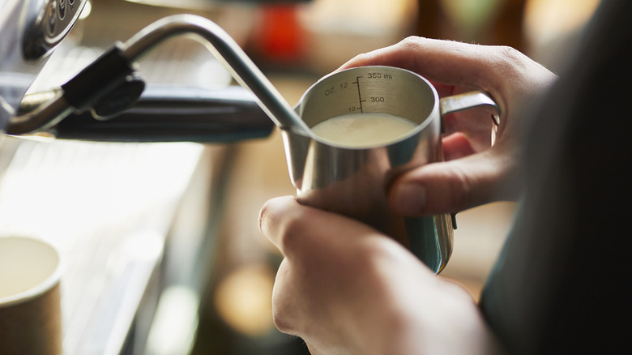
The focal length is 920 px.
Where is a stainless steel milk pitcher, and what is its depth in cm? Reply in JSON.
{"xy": [376, 163], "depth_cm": 44.7}
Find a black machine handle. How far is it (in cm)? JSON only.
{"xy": [175, 117], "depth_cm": 52.0}
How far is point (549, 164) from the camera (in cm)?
36.8
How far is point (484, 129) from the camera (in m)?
0.595
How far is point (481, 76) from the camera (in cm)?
53.0
